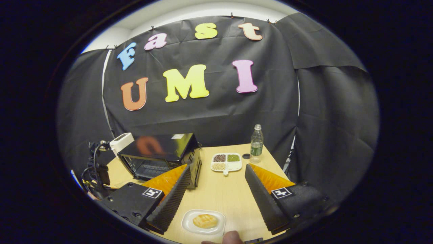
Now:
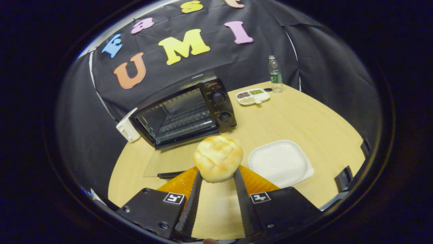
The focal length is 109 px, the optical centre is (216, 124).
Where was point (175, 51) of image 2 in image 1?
[176, 88]
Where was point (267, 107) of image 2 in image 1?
[231, 179]
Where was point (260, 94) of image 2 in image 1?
[234, 162]
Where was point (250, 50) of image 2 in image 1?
[250, 102]
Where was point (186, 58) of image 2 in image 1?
[183, 99]
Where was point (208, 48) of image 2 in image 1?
[207, 93]
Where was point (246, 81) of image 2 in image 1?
[234, 137]
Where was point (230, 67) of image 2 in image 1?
[223, 118]
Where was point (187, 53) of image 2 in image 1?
[186, 93]
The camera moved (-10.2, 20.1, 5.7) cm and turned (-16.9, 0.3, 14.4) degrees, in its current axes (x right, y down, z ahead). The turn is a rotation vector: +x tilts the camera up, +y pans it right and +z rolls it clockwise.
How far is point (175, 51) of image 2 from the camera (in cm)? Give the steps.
Match in image 1: (176, 88)
Lens distortion: too large to triangulate
Depth by eye ≈ 62.3 cm
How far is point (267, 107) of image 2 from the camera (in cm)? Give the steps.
Match in image 1: (231, 179)
Lens distortion: too large to triangulate
Depth by eye ≈ 42.1 cm
